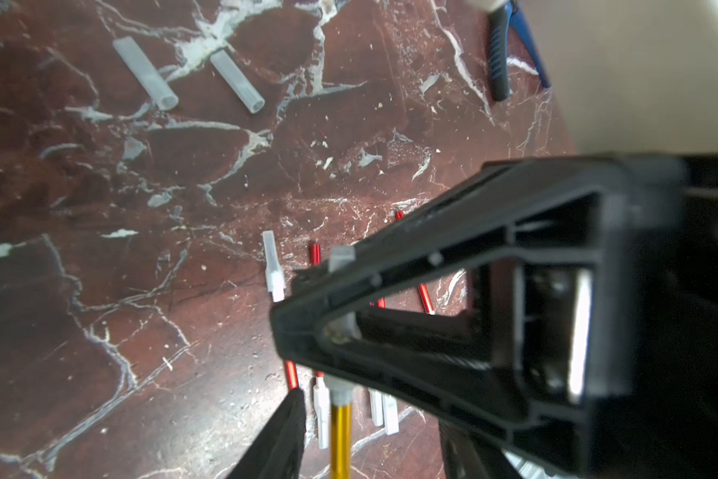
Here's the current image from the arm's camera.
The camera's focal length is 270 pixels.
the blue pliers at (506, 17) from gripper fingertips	40.5 cm.
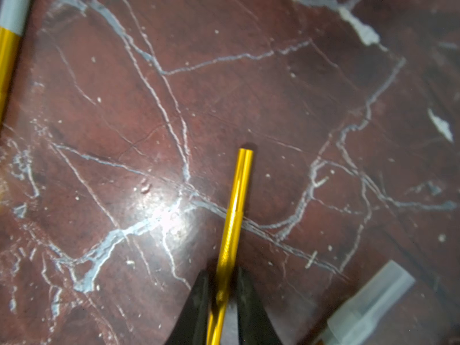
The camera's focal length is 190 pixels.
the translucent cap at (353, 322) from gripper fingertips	6.0 cm.
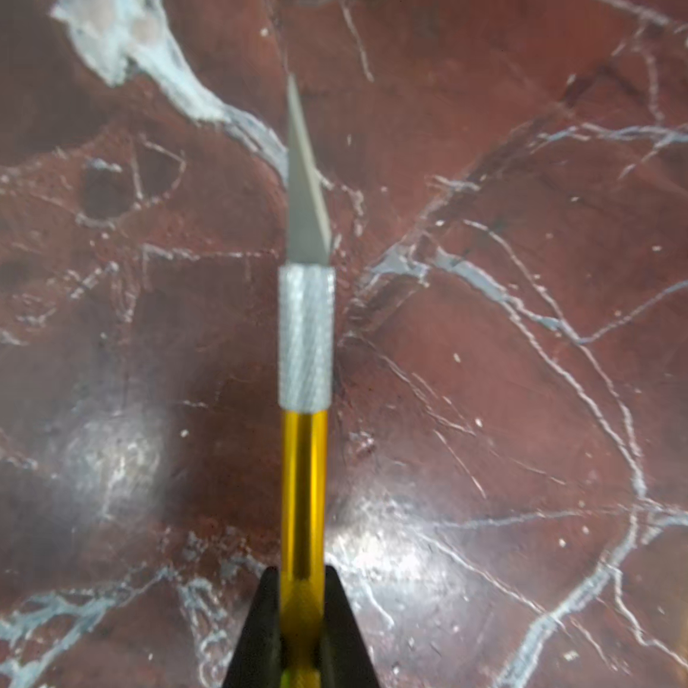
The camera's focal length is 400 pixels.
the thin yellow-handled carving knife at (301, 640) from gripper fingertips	2.2 cm.
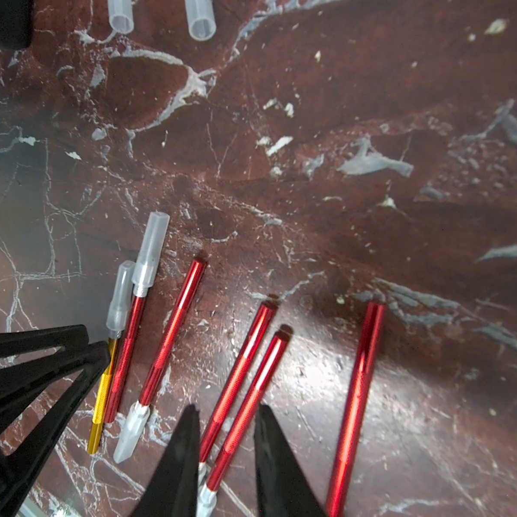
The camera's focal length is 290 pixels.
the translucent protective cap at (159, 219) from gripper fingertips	10.5 cm.
